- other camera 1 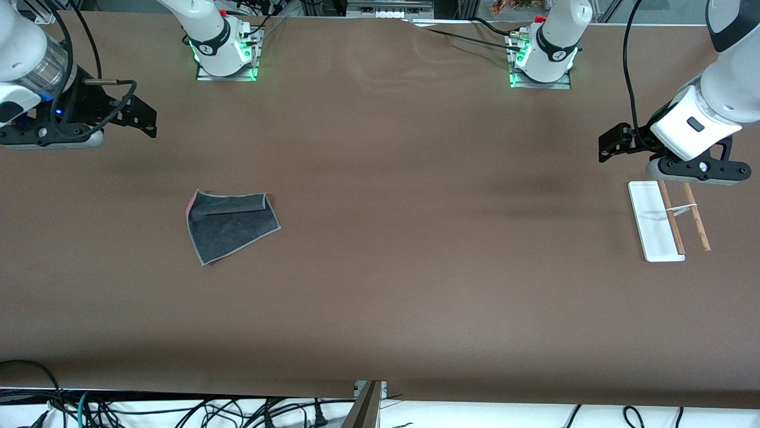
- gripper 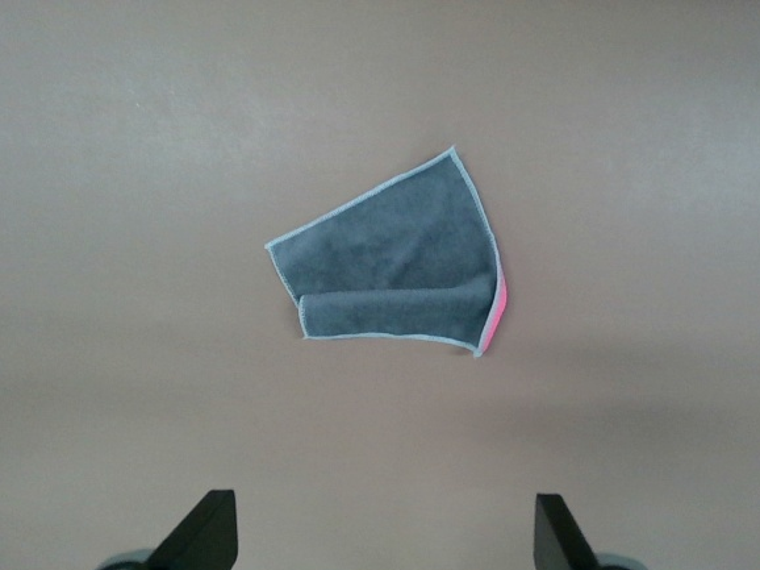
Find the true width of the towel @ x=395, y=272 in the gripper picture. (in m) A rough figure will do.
0.24 metres
